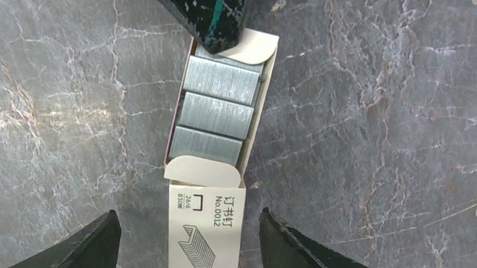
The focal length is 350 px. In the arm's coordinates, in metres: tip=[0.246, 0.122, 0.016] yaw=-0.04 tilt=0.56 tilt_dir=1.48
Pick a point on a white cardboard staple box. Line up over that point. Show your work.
White cardboard staple box: pixel (207, 181)
Going straight down, the gripper lands at: (188, 218)
Error right in the image ~ 0.007 m
Error up in the image ~ 0.018 m
Image right, in the arm's axes = (cos(yaw), sin(yaw)) = (cos(-0.04), sin(-0.04)) = (0.999, -0.040)
Image up, in the arm's axes = (-sin(yaw), cos(yaw)) = (0.040, 0.999)
Move = error right * image right + error up * image up = 0.007 * (0.999, -0.040) + 0.018 * (0.040, 0.999) = (0.008, 0.018) m
Goal = tip + move = (0.246, 0.122) + (0.008, 0.018) = (0.254, 0.140) m
Length of the move = sqrt(0.008**2 + 0.018**2) = 0.01970 m
Lined up to begin with (within 0.02 m)? 0.01970 < 0.02, so yes
